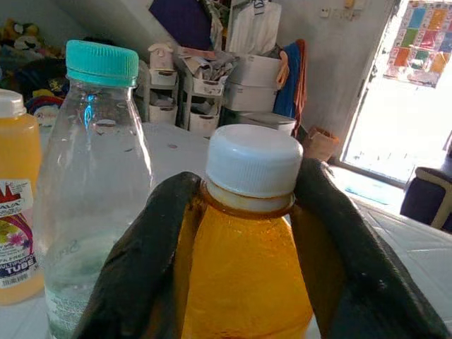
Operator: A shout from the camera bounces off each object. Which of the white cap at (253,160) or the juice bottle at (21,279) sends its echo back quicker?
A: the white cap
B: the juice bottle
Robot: A
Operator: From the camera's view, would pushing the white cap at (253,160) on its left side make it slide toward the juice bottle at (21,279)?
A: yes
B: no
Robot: B
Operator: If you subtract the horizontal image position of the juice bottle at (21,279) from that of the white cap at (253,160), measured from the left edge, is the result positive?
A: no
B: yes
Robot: B
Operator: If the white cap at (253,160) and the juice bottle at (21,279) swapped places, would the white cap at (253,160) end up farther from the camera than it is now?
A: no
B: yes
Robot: B
